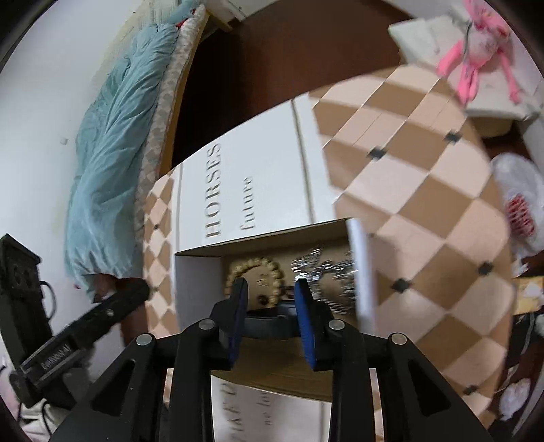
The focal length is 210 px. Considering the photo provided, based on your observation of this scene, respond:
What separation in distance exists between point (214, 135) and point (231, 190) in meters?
0.943

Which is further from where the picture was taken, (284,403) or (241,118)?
(241,118)

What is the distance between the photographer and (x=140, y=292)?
132 mm

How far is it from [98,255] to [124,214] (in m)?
0.121

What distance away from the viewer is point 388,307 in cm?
15.0

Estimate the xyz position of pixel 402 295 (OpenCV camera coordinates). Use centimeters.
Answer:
(11.2, 5.4, 14.4)

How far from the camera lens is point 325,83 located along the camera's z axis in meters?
0.711

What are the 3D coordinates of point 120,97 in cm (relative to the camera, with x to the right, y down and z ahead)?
(-53.9, -48.4, 49.2)

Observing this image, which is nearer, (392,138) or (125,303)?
(125,303)

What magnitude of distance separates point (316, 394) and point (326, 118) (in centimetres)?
25.7

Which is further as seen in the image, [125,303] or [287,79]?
[287,79]

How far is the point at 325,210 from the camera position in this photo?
194mm

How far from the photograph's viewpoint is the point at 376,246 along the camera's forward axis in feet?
0.536

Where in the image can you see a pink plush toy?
[476, 61]

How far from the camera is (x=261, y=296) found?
218 millimetres

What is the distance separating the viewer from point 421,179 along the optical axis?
0.144 meters

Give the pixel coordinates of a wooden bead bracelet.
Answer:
[254,263]

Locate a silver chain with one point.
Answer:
[326, 272]

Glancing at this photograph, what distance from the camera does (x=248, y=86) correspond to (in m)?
0.965

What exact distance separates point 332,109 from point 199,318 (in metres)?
0.276

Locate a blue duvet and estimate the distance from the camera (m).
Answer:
[112,163], 0.402 m
